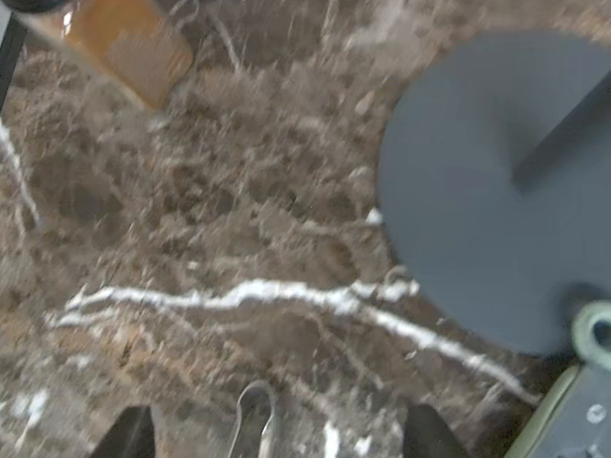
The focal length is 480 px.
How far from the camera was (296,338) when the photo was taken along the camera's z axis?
233 mm

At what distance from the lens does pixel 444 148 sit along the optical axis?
229 mm

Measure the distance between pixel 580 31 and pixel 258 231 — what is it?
0.596 feet

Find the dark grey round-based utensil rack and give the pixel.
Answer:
(543, 191)

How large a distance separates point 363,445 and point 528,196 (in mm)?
125

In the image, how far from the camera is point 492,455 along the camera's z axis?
0.710 feet

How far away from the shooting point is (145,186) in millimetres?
253

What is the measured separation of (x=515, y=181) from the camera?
0.729ft

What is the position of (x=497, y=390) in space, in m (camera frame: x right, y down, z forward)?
(0.080, 0.061, 0.219)

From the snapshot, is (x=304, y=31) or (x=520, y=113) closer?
(x=520, y=113)

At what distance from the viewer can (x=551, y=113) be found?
224mm

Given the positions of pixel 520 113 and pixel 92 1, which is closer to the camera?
pixel 92 1

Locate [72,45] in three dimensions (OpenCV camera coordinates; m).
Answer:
(-0.096, -0.071, 0.184)

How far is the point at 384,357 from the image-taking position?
0.744 feet

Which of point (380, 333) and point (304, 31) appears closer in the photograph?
point (380, 333)

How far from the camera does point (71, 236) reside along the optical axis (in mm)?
255

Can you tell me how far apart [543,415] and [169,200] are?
18.8 centimetres

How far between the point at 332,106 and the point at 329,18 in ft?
0.157
